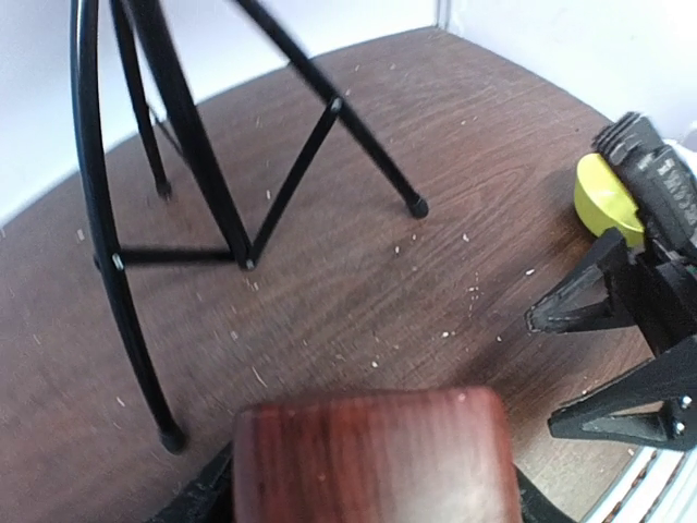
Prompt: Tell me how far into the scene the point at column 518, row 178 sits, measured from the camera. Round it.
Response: Approx. 15 in

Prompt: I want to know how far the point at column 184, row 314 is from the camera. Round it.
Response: Approx. 12 in

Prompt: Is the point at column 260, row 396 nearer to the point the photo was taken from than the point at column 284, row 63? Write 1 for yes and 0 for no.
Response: 1

